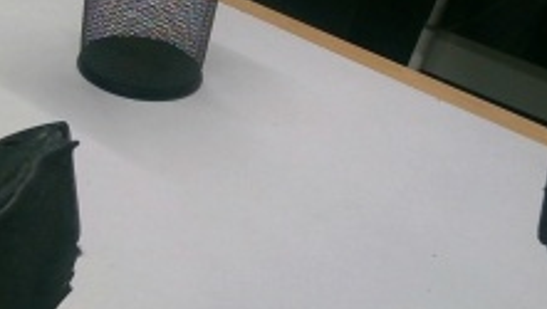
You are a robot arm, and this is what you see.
1. Point [11, 186] nearer to the lens than point [409, 8]? Yes or no?
yes
2. Checking: how far is point [144, 290] from my camera right now?
213 mm
3. Point [11, 186] is how far from point [266, 63]?
366 mm
4. Camera-to-point [414, 65] range?
1735 mm
5. the camera and point [11, 248] more than 48 mm apart? Yes or no?
yes
6. How far off is point [139, 218] from whoever took this picture?
244 mm
7. Point [266, 63] — depth?
424 mm
